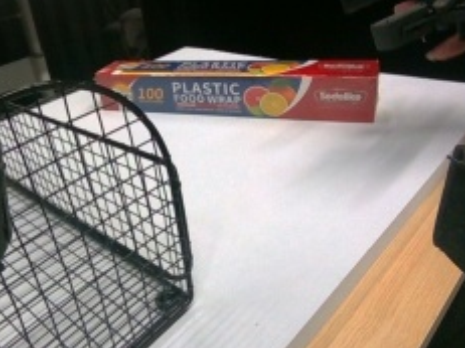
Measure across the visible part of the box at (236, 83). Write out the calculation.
Physical size ~ 6.5 cm
Edge pixels: (236, 61), (236, 115)
Apparent size = 115 - 61 = 54 px
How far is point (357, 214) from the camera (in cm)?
33.3
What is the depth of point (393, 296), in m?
0.281
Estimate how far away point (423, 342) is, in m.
0.251
